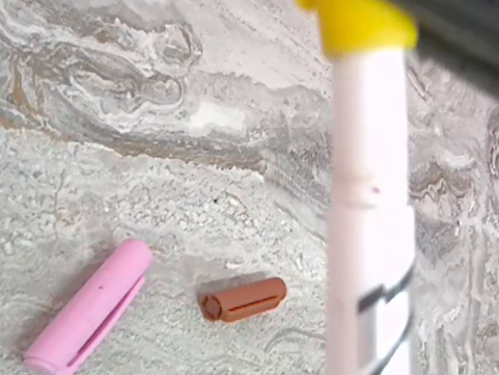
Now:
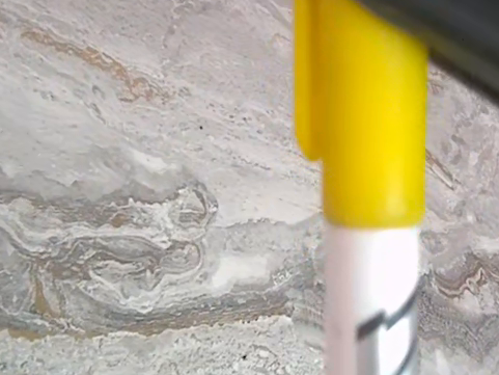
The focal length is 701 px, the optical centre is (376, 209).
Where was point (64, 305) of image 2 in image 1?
[42, 104]
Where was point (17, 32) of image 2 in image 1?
out of view
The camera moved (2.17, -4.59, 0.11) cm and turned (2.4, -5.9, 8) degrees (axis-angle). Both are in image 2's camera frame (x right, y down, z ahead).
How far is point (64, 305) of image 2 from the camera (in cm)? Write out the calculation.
Match in image 1: (42, 104)
Lens distortion: small, but non-square pixels can throw off triangulation
Estimated depth ≈ 27.9 cm
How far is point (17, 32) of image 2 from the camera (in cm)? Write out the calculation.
Match in image 1: out of view, so can't triangulate
Estimated depth ≈ 31.7 cm
